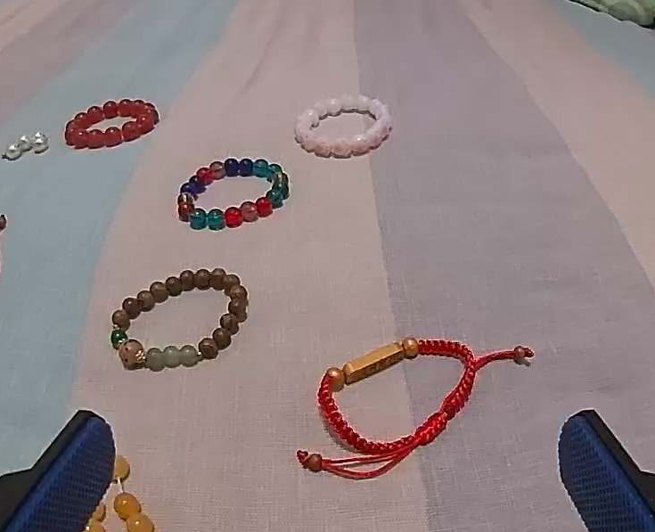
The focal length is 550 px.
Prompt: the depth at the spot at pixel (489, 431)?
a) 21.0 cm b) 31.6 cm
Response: a

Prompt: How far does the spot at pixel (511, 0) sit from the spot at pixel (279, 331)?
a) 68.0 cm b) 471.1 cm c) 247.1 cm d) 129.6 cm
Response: a

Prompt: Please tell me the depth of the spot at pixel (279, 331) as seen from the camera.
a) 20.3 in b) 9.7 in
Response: b

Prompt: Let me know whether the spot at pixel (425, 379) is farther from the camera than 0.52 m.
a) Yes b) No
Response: b

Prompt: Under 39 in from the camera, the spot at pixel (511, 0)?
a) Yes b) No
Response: a

